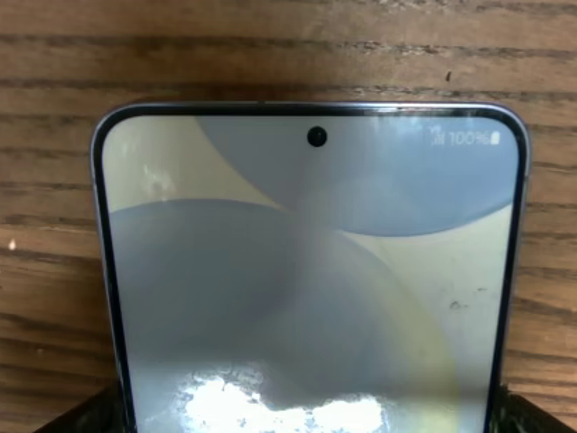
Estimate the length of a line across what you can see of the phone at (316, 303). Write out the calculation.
Actual size ≈ 8.0 cm
Opposite edges: (108, 303), (509, 303)
Size in the image = 509 − 108 = 401 px
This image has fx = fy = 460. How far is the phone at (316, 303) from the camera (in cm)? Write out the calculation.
Distance from the camera = focal length × actual size / size in the image = 460 × 8.0 / 401 = 9.2 cm
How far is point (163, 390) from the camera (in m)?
0.093
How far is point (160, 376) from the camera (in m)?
0.092
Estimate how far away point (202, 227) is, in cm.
8.5
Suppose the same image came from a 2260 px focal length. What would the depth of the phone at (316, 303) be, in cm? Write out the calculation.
Distance from the camera = focal length × actual size / size in the image = 2260 × 8.0 / 401 = 45.1 cm
